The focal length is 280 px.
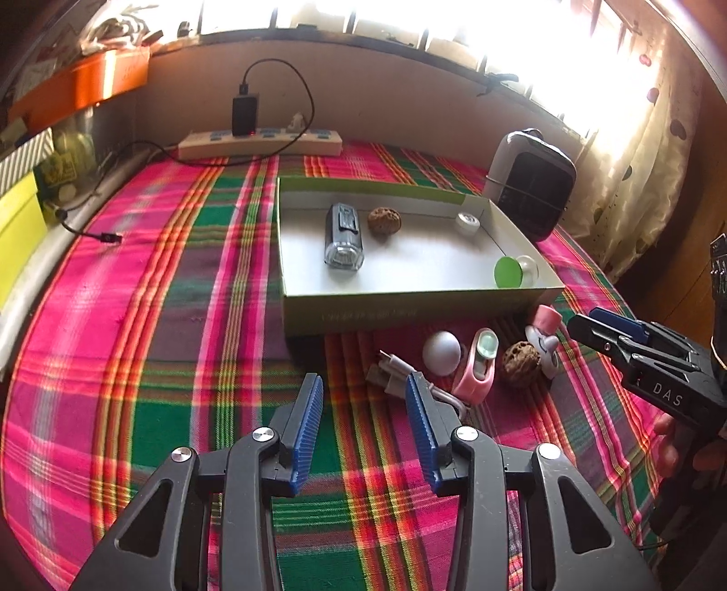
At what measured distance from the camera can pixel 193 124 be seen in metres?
0.357

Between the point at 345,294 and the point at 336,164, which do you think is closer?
the point at 345,294

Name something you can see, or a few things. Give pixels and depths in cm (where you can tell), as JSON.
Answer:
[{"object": "ball", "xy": [441, 353], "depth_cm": 15.2}, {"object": "cable", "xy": [395, 368]}, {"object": "white cap", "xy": [468, 222], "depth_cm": 27.0}, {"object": "walnut", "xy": [384, 222], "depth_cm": 23.2}, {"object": "green spool", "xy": [514, 272], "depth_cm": 22.0}, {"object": "box", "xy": [409, 300], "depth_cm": 16.0}]

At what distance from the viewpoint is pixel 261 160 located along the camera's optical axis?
0.337 m

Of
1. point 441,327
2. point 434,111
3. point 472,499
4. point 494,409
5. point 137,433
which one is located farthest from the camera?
point 434,111

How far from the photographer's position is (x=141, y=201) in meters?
0.225

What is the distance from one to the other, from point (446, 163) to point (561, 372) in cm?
46.4

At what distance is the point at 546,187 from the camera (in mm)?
265

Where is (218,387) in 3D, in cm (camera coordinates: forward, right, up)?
(13.1, -7.8, -4.2)

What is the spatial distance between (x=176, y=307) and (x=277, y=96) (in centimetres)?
43.4

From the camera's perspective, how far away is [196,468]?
0.060 metres

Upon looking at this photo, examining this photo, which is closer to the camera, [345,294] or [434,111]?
[345,294]

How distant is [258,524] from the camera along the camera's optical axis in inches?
1.74

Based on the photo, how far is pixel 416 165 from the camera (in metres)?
0.437

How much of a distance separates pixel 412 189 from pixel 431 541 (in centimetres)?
28.8

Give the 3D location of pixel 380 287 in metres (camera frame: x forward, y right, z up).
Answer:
(0.204, 0.012, 0.016)

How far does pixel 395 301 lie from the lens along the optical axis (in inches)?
6.21

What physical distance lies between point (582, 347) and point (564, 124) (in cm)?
65.1
